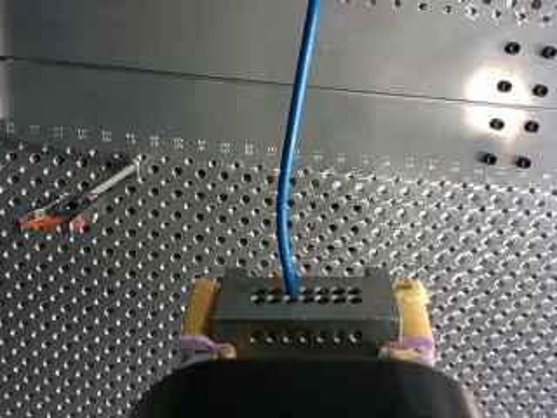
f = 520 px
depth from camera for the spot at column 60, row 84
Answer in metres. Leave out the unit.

0.442

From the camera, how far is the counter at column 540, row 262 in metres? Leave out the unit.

0.472

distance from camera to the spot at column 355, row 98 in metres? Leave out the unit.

0.437

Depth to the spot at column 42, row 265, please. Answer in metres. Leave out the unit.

0.489

